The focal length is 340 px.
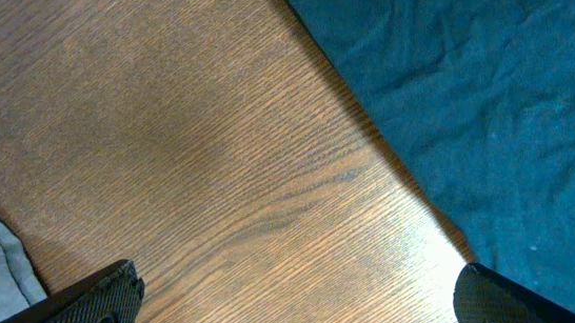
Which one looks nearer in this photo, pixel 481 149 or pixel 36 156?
pixel 481 149

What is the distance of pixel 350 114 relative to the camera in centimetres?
20.6

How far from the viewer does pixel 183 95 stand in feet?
0.69

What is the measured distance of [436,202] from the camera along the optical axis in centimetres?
19.4

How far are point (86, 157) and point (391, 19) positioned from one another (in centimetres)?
19.9

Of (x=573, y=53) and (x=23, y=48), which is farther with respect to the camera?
(x=23, y=48)

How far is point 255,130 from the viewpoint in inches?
8.26

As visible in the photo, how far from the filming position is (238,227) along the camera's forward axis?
0.703 ft

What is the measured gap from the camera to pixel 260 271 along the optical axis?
8.49 inches

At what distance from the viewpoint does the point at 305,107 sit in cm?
20.7

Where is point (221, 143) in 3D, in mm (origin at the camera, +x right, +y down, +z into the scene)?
(-40, -11, 211)

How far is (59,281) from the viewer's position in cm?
22.2

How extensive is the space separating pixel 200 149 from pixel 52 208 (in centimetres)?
10.2

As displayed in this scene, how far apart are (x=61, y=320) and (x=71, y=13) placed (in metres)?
0.21

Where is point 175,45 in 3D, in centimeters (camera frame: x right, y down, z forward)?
(-6.8, -7.1, 20.8)

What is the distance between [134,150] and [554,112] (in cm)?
24.6

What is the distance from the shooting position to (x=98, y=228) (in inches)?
8.60

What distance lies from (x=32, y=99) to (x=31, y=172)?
4.6cm

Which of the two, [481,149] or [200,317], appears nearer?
[481,149]

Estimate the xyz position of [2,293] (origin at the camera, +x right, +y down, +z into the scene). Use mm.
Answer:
(-181, 84, 223)

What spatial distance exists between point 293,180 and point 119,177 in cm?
10.8
